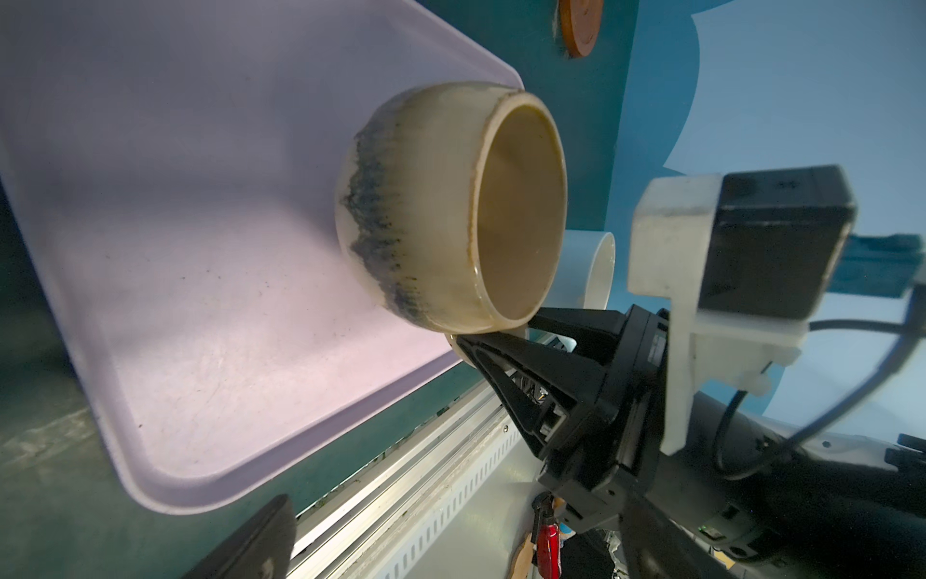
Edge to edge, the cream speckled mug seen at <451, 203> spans 10 centimeters.
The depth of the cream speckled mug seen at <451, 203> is 11 centimeters.
